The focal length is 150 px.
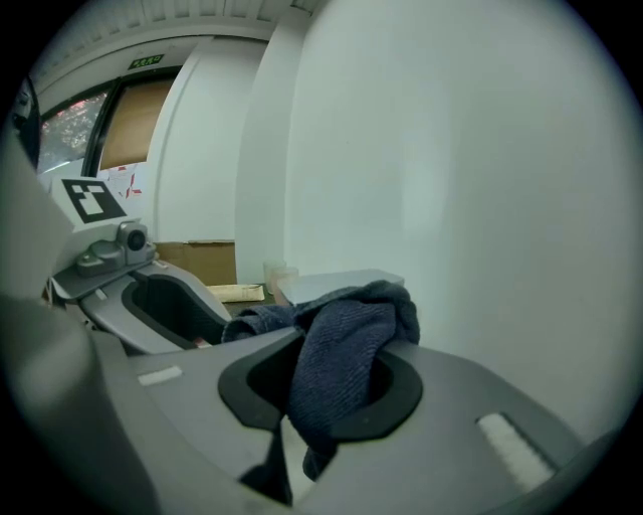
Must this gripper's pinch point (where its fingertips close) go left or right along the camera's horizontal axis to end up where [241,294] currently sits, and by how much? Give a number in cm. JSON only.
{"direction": "left", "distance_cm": 22.4}

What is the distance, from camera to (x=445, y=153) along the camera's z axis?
0.106 metres

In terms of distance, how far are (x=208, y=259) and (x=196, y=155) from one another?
1.909ft

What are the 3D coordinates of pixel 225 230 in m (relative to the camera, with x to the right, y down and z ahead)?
(-0.522, -0.131, 0.727)

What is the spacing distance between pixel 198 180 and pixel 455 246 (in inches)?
40.18

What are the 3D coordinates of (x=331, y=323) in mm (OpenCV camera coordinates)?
(4, 34, 72)

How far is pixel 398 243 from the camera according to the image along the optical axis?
6.57 inches

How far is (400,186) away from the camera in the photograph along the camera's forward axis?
0.159 meters

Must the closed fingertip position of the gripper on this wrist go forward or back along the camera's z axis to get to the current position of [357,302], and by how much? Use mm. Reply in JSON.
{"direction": "back", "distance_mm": 24}

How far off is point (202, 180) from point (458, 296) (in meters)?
1.031

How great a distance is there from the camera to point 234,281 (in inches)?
29.23

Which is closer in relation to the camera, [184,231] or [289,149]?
[289,149]

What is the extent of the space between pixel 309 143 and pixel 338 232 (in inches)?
11.40

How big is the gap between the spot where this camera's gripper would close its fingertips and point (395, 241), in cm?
13.3

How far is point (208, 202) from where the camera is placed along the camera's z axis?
670 millimetres

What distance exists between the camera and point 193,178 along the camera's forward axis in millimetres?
616

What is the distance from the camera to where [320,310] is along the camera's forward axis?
0.081 m

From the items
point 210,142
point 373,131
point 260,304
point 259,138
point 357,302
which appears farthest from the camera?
point 210,142

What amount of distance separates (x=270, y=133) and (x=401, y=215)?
2.092 feet

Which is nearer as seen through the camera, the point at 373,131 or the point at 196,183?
the point at 373,131

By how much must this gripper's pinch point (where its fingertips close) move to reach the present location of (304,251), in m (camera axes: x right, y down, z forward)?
(-0.043, -0.062, 0.308)

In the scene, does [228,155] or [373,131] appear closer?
[373,131]

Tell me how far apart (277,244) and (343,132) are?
446mm

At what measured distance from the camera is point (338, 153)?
0.261 metres

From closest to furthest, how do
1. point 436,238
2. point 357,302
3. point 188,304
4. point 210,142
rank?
1. point 357,302
2. point 188,304
3. point 436,238
4. point 210,142

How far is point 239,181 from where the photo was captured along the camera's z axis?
0.492 meters

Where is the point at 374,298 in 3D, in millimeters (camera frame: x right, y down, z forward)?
(31, 26, 86)
